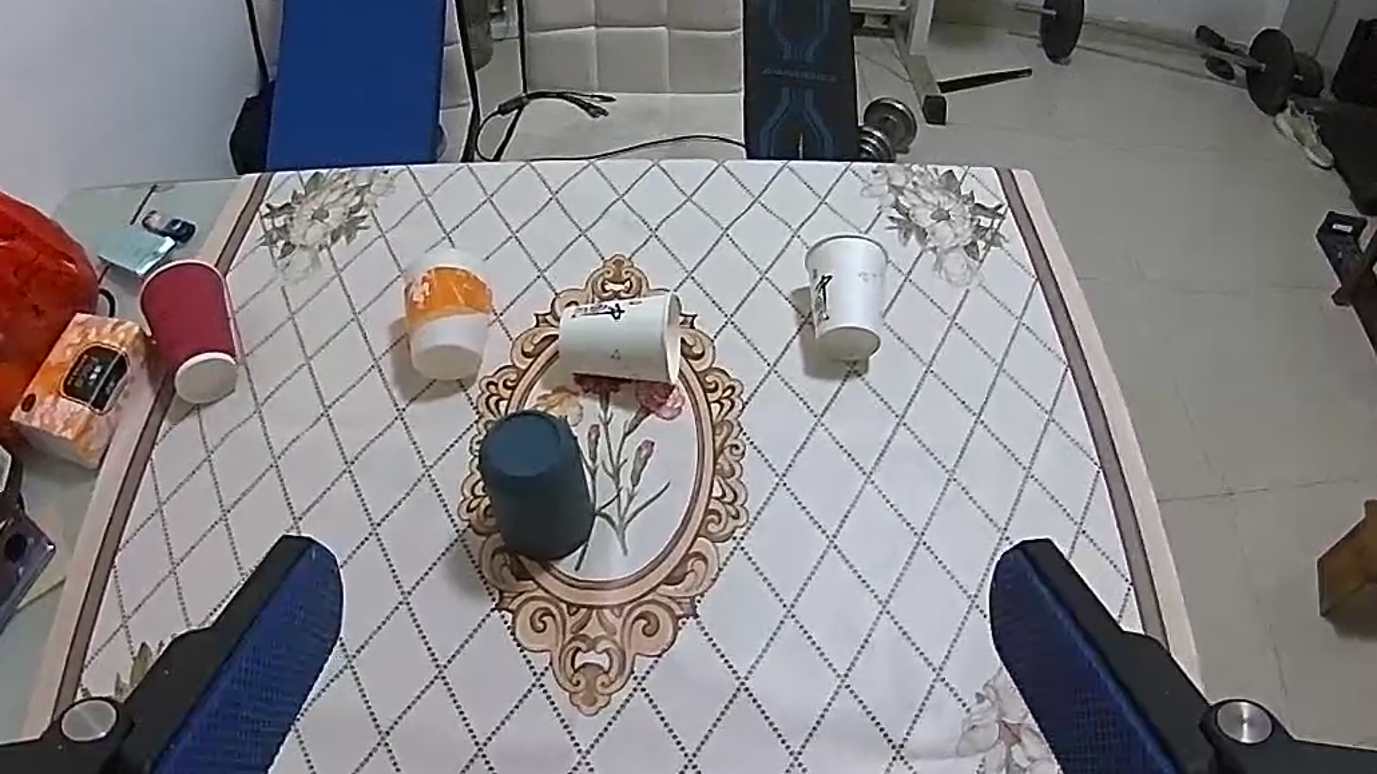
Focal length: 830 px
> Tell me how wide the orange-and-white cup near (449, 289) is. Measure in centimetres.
I'd put it at 7.1 centimetres.
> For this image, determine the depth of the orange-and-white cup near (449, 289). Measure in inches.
It's roughly 25.7 inches from the lens.
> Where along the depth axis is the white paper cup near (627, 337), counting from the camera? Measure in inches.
Approximately 25.0 inches.
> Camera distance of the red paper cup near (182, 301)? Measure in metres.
Around 0.645 metres.
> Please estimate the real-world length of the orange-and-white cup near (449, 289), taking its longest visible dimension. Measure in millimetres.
Somewhere around 108 millimetres.
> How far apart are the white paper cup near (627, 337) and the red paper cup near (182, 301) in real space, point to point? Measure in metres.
The distance is about 0.399 metres.
